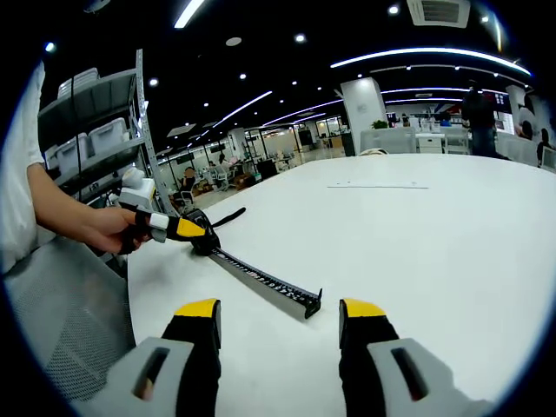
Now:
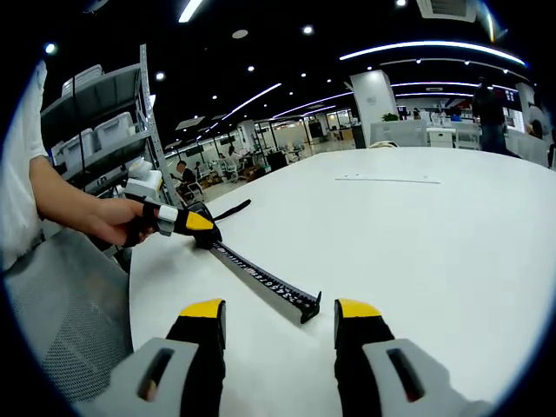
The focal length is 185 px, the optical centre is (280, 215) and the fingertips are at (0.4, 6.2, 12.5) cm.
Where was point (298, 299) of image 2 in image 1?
[301, 297]
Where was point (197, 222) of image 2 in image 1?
[188, 229]
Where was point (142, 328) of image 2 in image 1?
[143, 332]
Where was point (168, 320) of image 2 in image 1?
[165, 322]
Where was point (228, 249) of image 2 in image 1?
[228, 255]
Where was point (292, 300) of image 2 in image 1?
[295, 298]
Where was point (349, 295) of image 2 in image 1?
[353, 295]
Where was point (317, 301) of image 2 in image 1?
[318, 297]
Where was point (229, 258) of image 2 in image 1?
[230, 263]
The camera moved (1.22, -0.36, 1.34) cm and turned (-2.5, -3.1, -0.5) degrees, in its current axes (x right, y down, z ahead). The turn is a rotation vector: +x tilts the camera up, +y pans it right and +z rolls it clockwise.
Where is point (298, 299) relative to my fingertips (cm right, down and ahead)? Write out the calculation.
In image 1: (301, 297)
Lens distortion: small
With the camera's turn undone = (301, 297) rotated by (2.5, 3.1, 0.5) degrees = (310, 288)
Disparity in x = 310 - 298 = 12 px
Pixels from centre = 310 - 280 = 30 px
Depth = (focal length · move right - pixels from centre · move ahead) / disparity = (185 · 1.22 - 30 · 1.34) / 12 = (225.7 - 40.2) / 12 = 185.5 / 12 = 15.5 cm
Right of the camera ≈ 1.6 cm
Down from the camera ≈ 7.6 cm
Offset = (right, down, depth) - fingertips = (1.6, 7.6, 15.5) - (0.4, 6.2, 12.5) = (1.2, 1.4, 3.0) cm
Between the fingers? no
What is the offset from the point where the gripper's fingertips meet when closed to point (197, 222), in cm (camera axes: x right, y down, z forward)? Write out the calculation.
In image 1: (188, 229)
Lens distortion: small
With the camera's turn undone = (188, 229) rotated by (2.5, 3.1, 0.5) degrees = (200, 220)
Disparity in x = 200 - 197 = 3 px, too small to triangulate
Depth by eye ≈ 30.6 cm
Right of the camera ≈ -14.8 cm
Down from the camera ≈ 1.4 cm
Offset = (right, down, depth) - fingertips = (-14.8, 1.4, 30.6) - (0.4, 6.2, 12.5) = (-15.2, -4.8, 18.1) cm
Between the fingers? no
